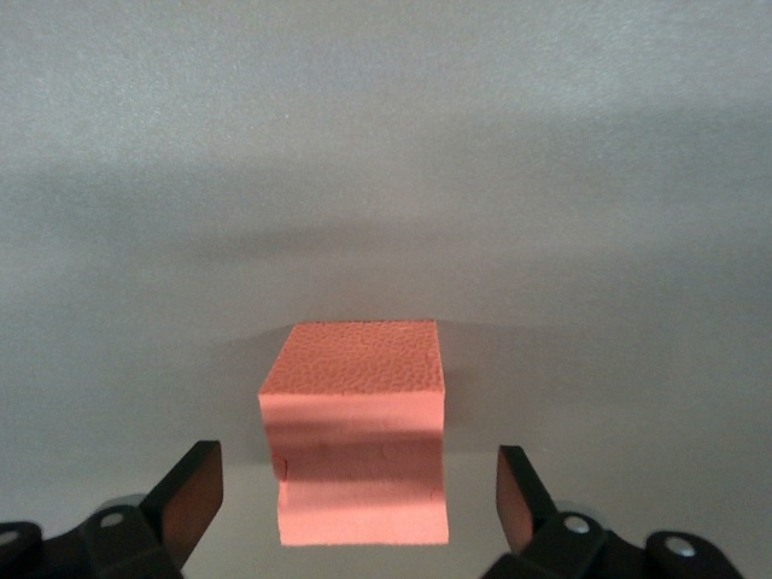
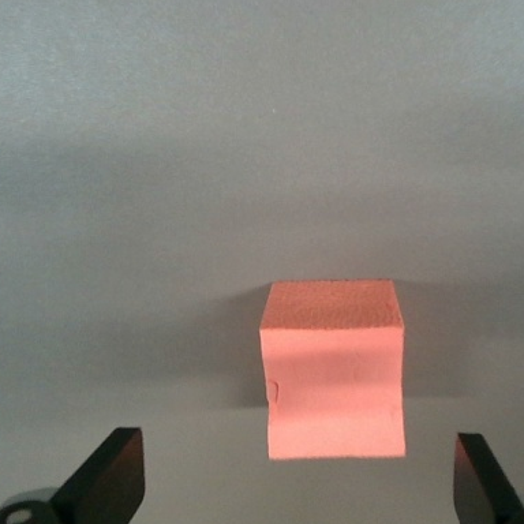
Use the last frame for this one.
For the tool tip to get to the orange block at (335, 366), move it 0.01 m to the right, 0.02 m up and 0.05 m forward.
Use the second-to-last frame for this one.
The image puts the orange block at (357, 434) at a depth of 0.15 m.
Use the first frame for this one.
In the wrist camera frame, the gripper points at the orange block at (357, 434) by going up.
